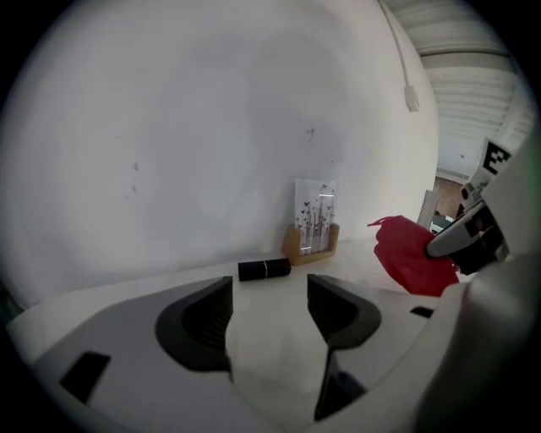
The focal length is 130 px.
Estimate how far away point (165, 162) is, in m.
0.119
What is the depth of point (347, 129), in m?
0.196
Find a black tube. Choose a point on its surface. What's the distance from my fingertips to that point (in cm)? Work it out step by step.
Where the fingertips would meet: pixel (279, 275), depth ≈ 11.0 cm
Black tube: pixel (263, 270), depth ≈ 15.9 cm
Ahead = object depth − fingertip depth = 15.9 − 11.0 = 4.9 cm
Right of the fingertips ≈ -1.7 cm
Down from the fingertips ≈ 1.6 cm
Straight-line distance = √(ahead² + right² + down²) = √(4.9² + (-1.7)² + 1.6²) = 5.4 cm
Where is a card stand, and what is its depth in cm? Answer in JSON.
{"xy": [315, 221], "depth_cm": 21.1}
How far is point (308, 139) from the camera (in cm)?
17.7
